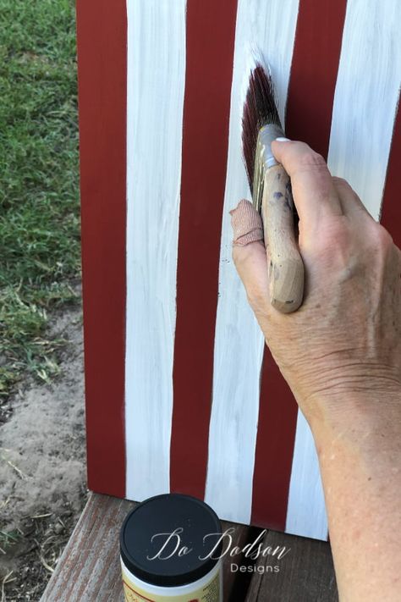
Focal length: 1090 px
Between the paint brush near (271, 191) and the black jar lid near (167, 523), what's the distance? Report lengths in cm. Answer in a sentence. The segment joining the paint brush near (271, 191) and the black jar lid near (167, 523) has a length of 30.3 cm.
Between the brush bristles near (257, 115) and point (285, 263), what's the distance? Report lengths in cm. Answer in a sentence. The segment joining the brush bristles near (257, 115) and point (285, 263) has a length of 18.7 cm.
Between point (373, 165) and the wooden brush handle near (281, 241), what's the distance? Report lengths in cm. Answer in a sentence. The segment joining point (373, 165) and the wooden brush handle near (281, 241) has a length of 21.1 cm.
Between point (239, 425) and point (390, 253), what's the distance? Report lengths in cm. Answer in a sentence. The segment joining point (239, 425) and point (390, 253) has a length of 32.9 cm.
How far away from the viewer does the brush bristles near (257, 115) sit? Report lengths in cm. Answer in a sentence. In this image, the depth of the brush bristles near (257, 115) is roughly 83.2 cm.
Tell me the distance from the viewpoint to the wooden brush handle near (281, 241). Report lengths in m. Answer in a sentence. From where the picture was taken, the wooden brush handle near (281, 241) is about 0.700 m away.
